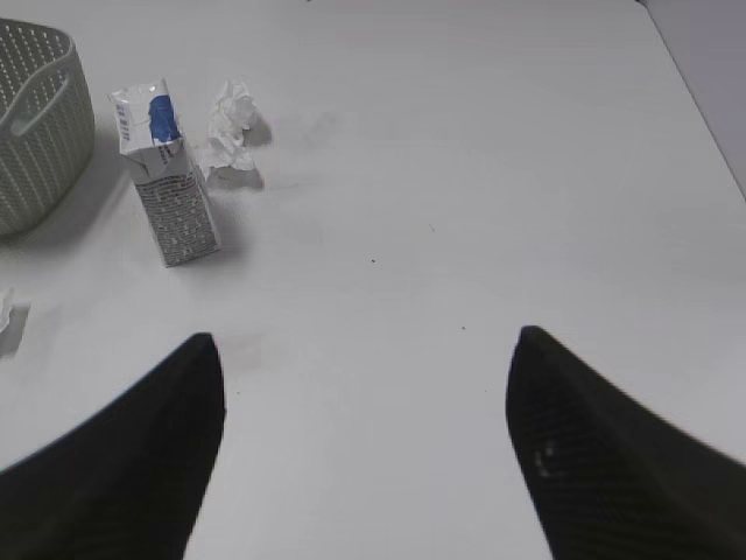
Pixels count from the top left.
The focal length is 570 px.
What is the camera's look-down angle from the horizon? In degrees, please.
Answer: 54 deg
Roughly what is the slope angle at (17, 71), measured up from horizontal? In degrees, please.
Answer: 75 deg
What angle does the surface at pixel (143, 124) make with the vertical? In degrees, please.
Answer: 80 deg
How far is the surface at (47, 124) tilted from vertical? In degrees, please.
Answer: 5 deg
